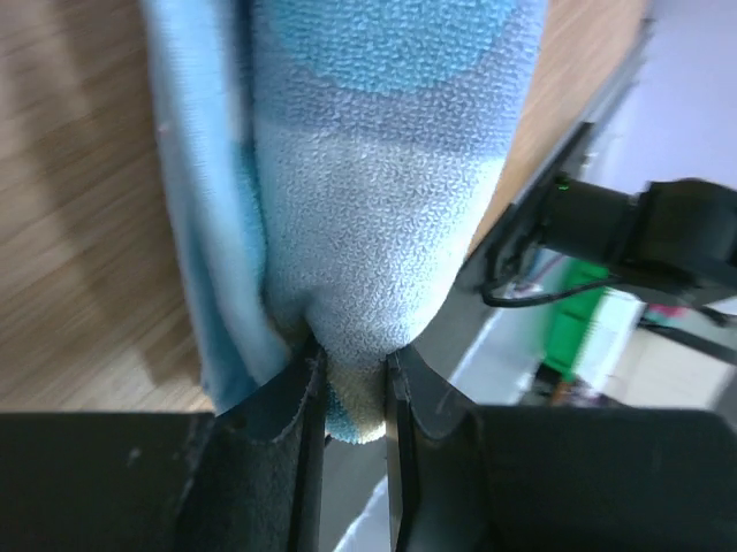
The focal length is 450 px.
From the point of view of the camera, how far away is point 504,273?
0.36 m

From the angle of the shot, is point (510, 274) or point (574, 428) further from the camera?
point (510, 274)

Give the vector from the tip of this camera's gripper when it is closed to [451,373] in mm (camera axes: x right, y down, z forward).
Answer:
(70, 59, 217)

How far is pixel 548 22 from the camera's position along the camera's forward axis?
254mm

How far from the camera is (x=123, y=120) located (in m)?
0.09

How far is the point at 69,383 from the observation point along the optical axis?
0.10 meters

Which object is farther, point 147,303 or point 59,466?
point 147,303

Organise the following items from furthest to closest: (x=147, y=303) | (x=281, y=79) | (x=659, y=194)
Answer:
(x=659, y=194), (x=147, y=303), (x=281, y=79)

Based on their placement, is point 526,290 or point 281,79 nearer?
point 281,79

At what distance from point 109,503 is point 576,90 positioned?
16.07 inches

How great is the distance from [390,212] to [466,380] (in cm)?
34.9

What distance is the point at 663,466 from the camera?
3.2cm

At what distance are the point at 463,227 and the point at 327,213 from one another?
0.03 m

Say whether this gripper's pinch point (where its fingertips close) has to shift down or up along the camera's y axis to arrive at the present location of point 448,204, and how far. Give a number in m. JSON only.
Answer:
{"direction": "up", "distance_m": 0.034}

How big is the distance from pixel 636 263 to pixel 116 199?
332 mm

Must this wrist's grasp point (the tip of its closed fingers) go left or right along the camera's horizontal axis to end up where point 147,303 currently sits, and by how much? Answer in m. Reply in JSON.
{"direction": "left", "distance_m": 0.052}

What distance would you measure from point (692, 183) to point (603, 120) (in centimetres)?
20.1

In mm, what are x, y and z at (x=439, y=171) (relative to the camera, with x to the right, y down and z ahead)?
(14, -21, 89)

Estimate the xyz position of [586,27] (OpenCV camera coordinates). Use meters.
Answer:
(0.153, -0.177, 0.315)

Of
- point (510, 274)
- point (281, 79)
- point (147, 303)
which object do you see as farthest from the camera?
point (510, 274)

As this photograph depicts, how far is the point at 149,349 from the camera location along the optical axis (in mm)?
119

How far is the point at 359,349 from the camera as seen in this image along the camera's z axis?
0.377 feet

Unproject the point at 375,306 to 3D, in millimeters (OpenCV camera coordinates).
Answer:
(2, 7, 107)

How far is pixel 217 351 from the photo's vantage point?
124mm

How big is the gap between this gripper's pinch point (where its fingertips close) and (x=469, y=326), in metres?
0.22

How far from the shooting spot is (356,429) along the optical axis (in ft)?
0.43

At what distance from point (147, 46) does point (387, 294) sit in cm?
7.2
